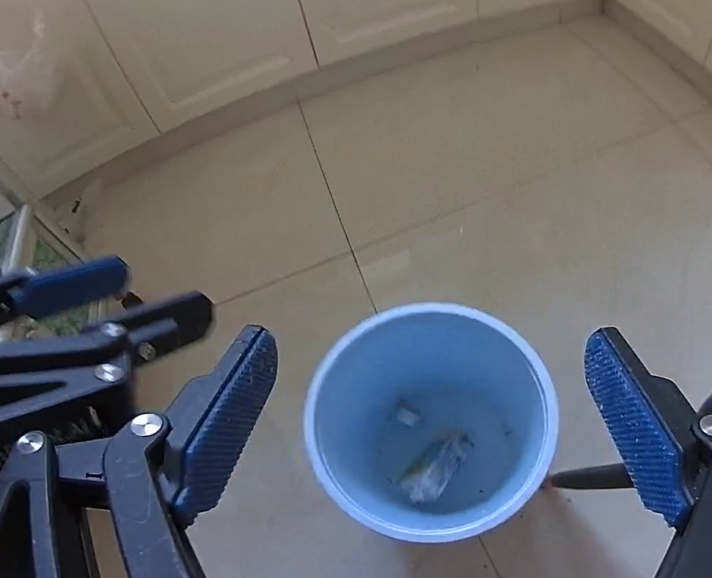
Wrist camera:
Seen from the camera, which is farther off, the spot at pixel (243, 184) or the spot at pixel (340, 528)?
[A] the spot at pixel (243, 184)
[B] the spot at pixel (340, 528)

A

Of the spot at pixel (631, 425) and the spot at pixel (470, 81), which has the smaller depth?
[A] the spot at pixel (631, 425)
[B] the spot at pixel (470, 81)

A

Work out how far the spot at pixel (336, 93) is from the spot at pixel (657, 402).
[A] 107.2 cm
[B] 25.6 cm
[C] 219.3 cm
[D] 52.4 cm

A

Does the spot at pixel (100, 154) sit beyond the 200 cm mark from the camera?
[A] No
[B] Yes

A

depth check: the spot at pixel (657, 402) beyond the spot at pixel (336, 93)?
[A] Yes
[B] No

B

